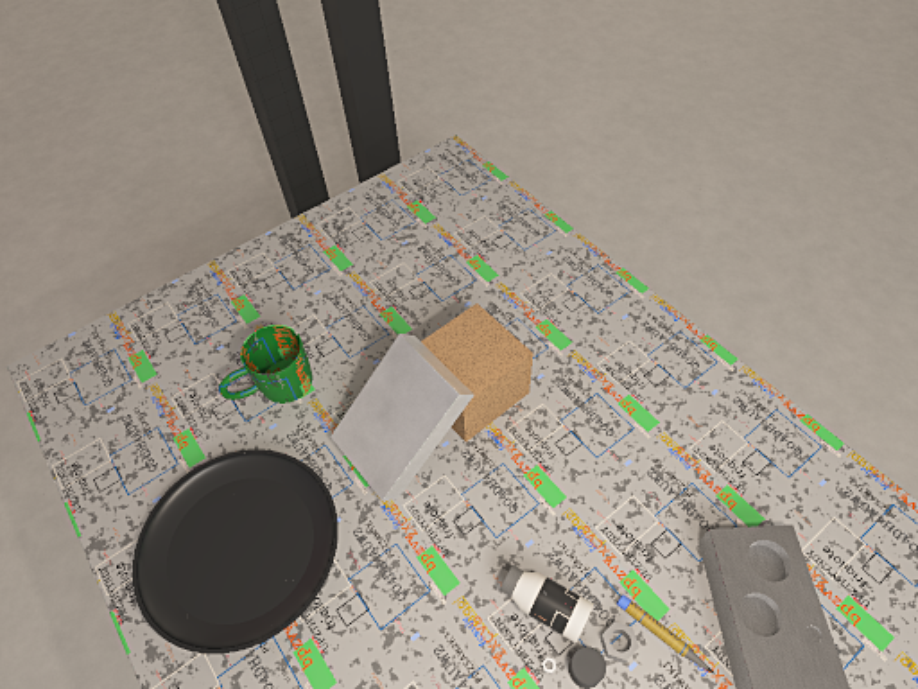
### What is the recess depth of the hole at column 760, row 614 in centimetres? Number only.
1.3

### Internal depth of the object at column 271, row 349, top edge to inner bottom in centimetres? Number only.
7.2

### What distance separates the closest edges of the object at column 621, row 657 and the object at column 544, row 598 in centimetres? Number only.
1.9

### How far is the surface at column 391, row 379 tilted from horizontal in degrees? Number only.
41

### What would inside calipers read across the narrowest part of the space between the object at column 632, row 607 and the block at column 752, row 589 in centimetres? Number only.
1.9

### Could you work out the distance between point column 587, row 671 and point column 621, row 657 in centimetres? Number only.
3.9

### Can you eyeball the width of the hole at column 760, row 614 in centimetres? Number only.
4.0

